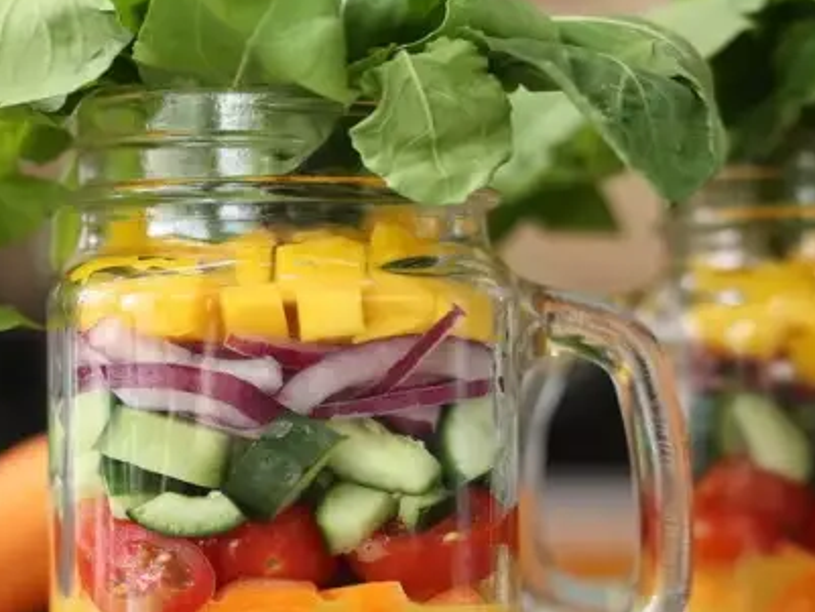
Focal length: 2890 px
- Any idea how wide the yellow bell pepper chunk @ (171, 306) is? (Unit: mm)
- 11 mm
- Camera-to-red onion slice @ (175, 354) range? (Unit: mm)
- 521 mm
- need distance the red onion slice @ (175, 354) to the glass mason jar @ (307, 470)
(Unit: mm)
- 32 mm
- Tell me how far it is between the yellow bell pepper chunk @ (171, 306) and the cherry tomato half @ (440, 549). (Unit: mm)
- 66 mm
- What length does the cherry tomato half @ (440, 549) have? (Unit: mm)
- 30 mm
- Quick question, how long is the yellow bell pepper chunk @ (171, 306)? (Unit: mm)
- 18 mm
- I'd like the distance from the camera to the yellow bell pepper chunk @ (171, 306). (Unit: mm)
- 523 mm
